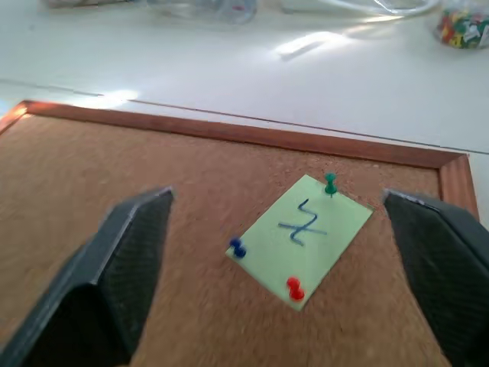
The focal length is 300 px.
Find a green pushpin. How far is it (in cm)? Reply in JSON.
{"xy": [330, 190], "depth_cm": 19.3}
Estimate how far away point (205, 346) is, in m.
0.144
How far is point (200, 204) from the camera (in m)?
0.199
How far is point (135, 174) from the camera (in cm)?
22.3
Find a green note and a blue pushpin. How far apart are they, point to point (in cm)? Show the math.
Green note: at (273, 259), depth ~ 16.9 cm
Blue pushpin: at (240, 251), depth ~ 17.1 cm
Difference across the image ~ 1.9 cm
Depth difference = 17.1 - 16.9 = 0.2 cm
Straight-line distance = sqrt(difference across the image**2 + depth difference**2) = sqrt(1.9**2 + 0.2**2) = 1.9 cm
